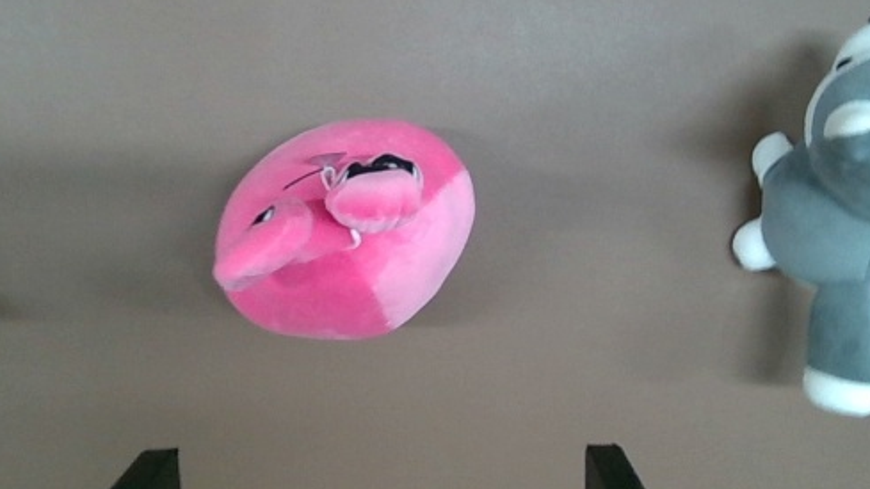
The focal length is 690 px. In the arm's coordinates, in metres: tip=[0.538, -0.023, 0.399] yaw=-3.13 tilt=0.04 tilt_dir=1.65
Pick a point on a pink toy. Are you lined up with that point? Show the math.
Pink toy: at (344, 232)
Where the gripper would land: (406, 241)
Error right in the image ≈ -0.036 m
Error up in the image ≈ 0.011 m
Image right, in the arm's axes = (cos(yaw), sin(yaw)) = (cos(-3.13), sin(-3.13)) = (-1.000, -0.012)
Image up, in the arm's axes = (-sin(yaw), cos(yaw)) = (0.012, -1.000)
Move = error right * image right + error up * image up = -0.036 * (-1.000, -0.012) + 0.011 * (0.012, -1.000) = (0.036, -0.011) m
Goal = tip + move = (0.538, -0.023) + (0.036, -0.011) = (0.574, -0.034) m
Length of the move = sqrt(0.036^2 + (-0.011)^2) = 0.038 m
Lined up (within 0.02 m)? 0.038 >= 0.02, so no
